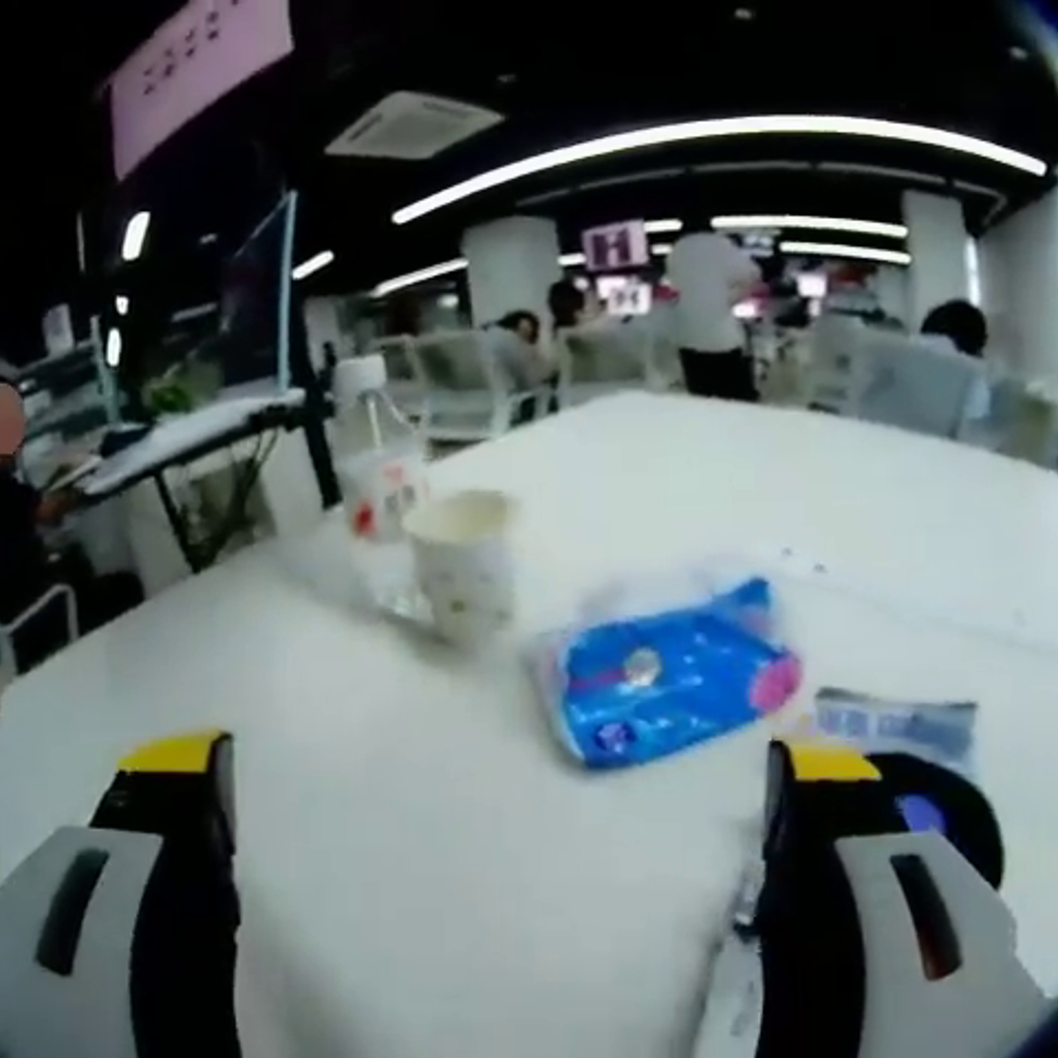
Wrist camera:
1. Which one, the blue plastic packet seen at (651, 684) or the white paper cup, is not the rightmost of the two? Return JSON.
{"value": "the white paper cup"}
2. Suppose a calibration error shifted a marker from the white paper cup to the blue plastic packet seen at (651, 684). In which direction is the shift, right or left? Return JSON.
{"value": "right"}
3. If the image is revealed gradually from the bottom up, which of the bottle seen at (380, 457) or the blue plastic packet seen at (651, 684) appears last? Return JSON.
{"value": "the bottle"}
